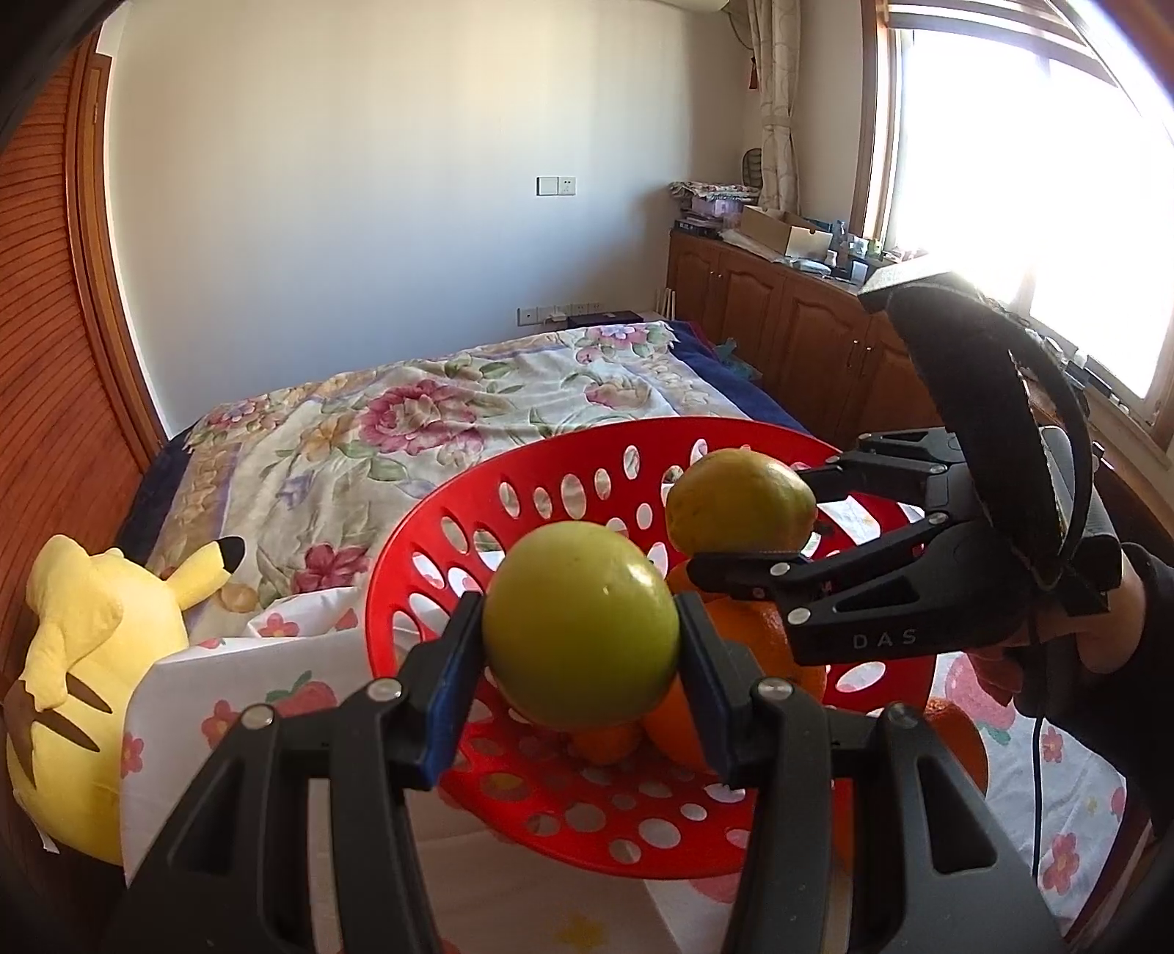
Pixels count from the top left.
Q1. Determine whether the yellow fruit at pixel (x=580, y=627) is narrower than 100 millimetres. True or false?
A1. True

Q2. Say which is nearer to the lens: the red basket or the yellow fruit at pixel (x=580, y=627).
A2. It looks like the yellow fruit is nearer.

